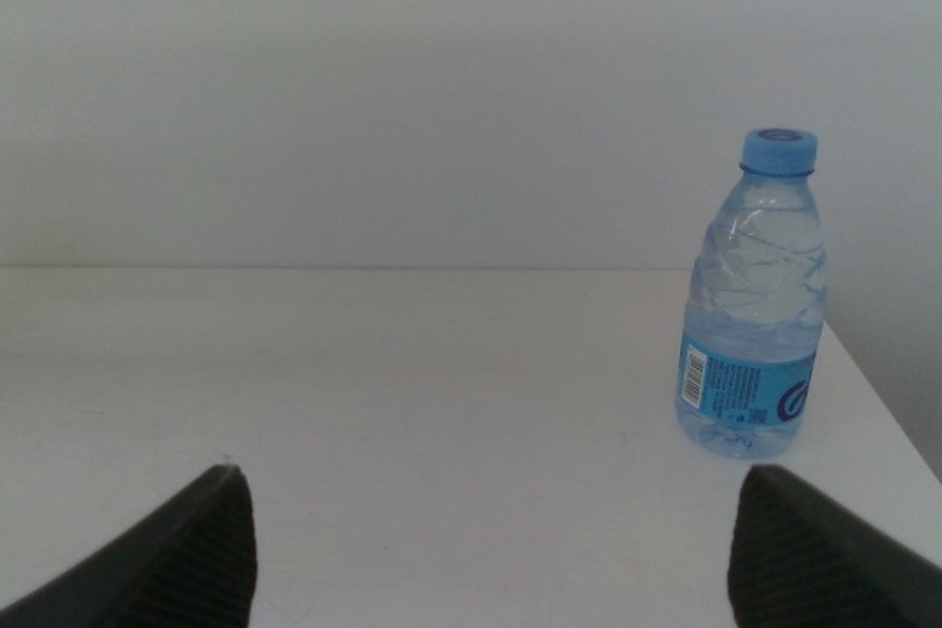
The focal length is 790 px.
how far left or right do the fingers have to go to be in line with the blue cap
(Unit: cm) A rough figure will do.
right by 14 cm
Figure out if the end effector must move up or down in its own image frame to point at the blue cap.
up
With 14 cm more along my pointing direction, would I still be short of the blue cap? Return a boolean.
true
